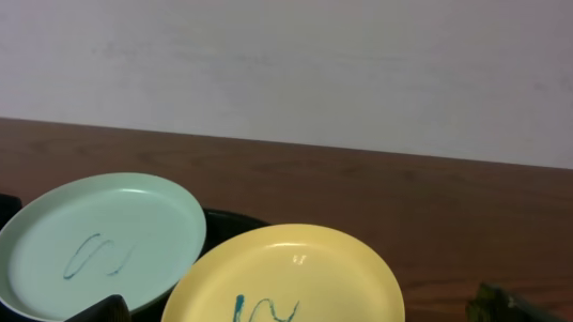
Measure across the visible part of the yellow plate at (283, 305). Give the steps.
True size: about 18.2 cm
Edges: (167, 304), (403, 304)
Size in pixels = 403 - 167 = 236 px
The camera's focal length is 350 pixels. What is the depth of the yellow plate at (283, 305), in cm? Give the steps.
Distance = focal length * true size / size in pixels = 350 * 18.2 / 236 = 27.0 cm
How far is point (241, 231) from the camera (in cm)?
36.7
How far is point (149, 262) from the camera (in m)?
0.324
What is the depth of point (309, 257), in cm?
32.2
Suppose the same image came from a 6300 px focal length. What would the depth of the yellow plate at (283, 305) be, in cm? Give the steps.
Distance = focal length * true size / size in pixels = 6300 * 18.2 / 236 = 485.8 cm
